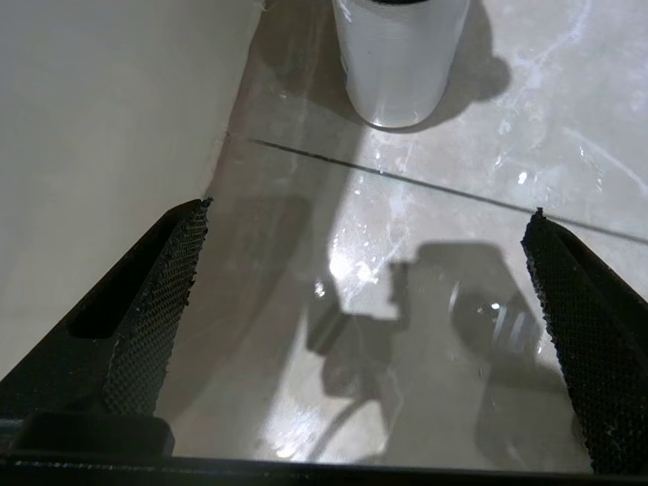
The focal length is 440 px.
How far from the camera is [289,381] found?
0.26 m

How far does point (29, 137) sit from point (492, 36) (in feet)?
0.85

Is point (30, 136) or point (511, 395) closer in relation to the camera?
point (30, 136)

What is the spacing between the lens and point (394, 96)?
0.728 ft

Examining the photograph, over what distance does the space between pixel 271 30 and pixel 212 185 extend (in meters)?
0.11

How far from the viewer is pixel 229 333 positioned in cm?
26.8

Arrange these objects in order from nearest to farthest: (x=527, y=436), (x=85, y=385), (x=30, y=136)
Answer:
(x=85, y=385), (x=30, y=136), (x=527, y=436)

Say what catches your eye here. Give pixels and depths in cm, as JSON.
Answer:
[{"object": "white cylindrical container", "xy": [393, 61], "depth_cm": 18.4}]

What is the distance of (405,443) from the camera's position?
0.25 metres

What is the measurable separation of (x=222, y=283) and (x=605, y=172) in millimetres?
241

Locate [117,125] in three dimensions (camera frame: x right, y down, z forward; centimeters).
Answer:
(-8.9, -5.0, 18.7)

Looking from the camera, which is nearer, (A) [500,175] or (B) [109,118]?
(B) [109,118]

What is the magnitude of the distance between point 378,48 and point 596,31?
0.588 feet

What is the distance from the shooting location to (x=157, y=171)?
0.22 meters

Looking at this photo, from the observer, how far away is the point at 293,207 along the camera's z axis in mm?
270

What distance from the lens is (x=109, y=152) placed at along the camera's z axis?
7.31 inches

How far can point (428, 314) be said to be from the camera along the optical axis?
0.26m

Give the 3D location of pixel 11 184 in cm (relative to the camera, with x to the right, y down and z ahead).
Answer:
(-10.5, -2.0, 14.5)
